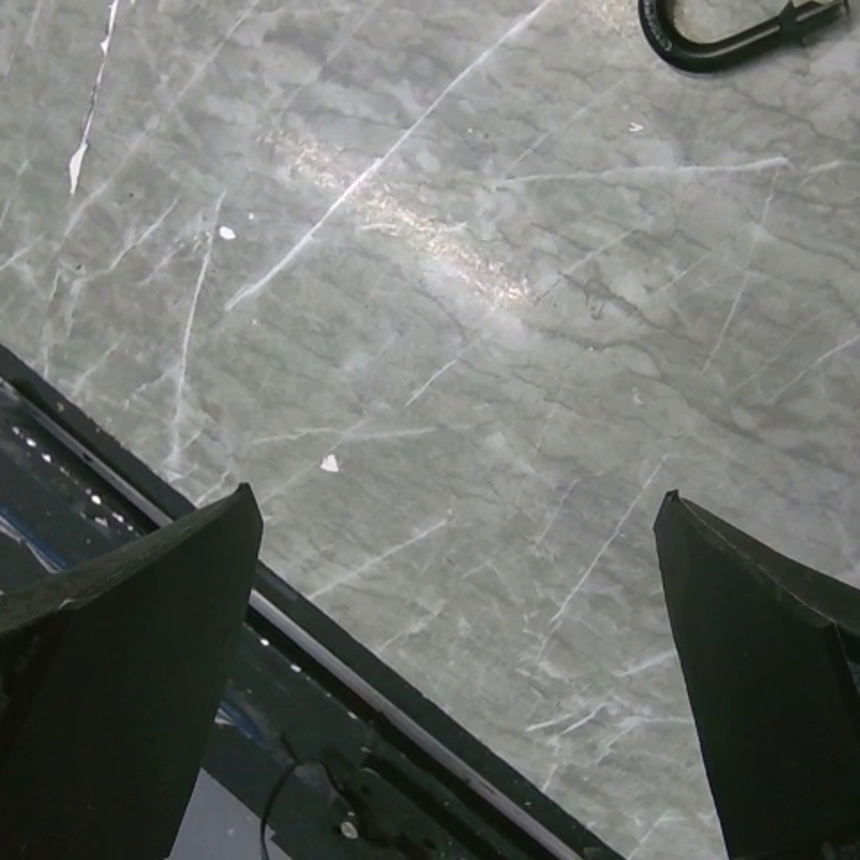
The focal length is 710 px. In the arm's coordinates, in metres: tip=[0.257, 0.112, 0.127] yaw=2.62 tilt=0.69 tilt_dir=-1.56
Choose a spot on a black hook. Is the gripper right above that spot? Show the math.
Black hook: at (755, 43)
Spot straight below the gripper: (594, 389)
Error right in the picture ≈ 0.044 m
Error up in the picture ≈ 0.107 m
Picture right, in the arm's axes = (cos(yaw), sin(yaw)) = (cos(2.62), sin(2.62)) = (-0.867, 0.498)
Picture up, in the arm's axes = (-sin(yaw), cos(yaw)) = (-0.498, -0.867)
Move = error right · picture right + error up · picture up = 0.044 · (-0.867, 0.498) + 0.107 · (-0.498, -0.867) = (-0.091, -0.071) m
New position = tip + move = (0.257, 0.112) + (-0.091, -0.071) = (0.166, 0.041) m
Distance to move = √((-0.091)² + (-0.071)²) = 0.115 m
Lined up (within 0.02 m)? 0.115 ≥ 0.02, so no
